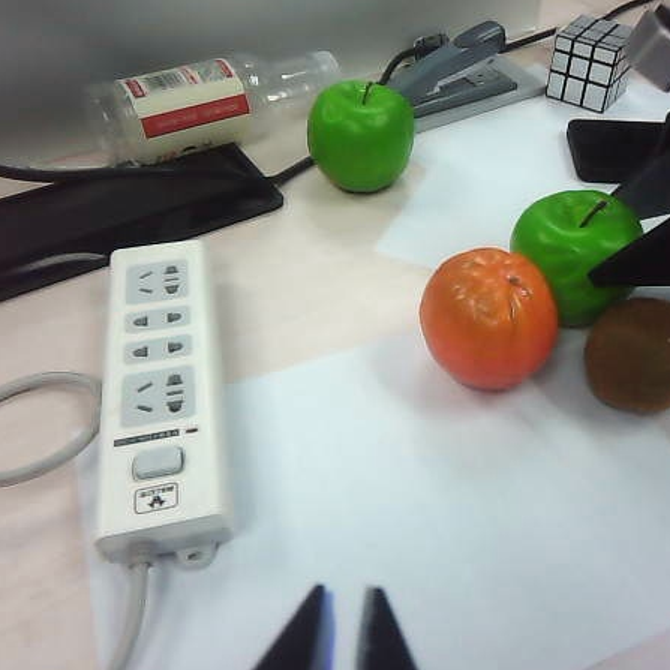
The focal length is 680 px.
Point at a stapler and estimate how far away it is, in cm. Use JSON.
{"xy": [457, 69], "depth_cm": 60.2}
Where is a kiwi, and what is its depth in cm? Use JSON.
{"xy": [645, 357], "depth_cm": 35.9}
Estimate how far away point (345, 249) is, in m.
0.479
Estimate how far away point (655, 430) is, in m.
0.378
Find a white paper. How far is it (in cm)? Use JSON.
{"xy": [462, 534], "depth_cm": 33.2}
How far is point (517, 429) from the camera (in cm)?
37.6
